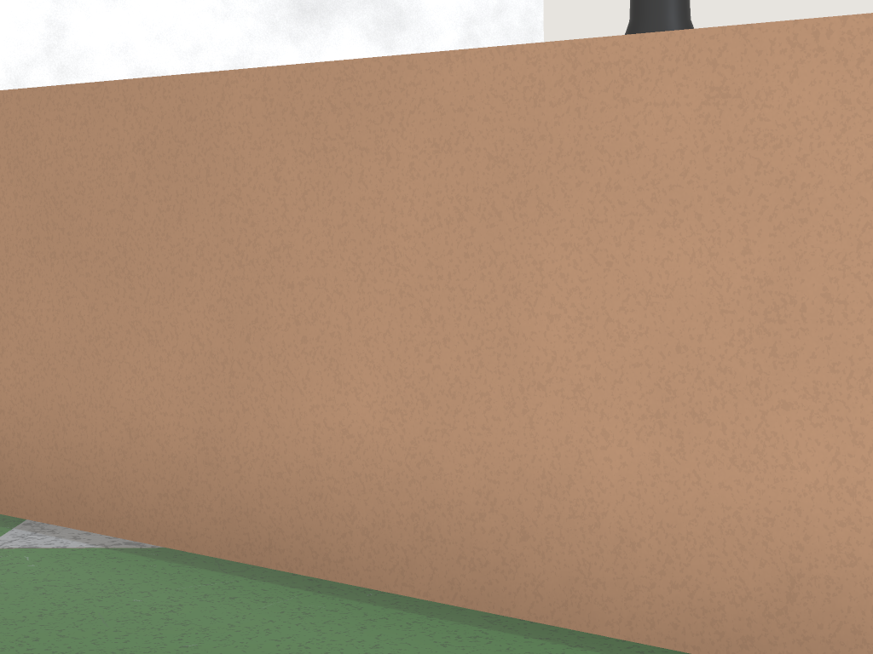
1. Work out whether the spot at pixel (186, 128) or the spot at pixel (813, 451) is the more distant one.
spot at pixel (186, 128)
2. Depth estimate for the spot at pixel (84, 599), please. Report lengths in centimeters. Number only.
44.0
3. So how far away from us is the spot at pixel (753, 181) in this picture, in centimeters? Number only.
36.3
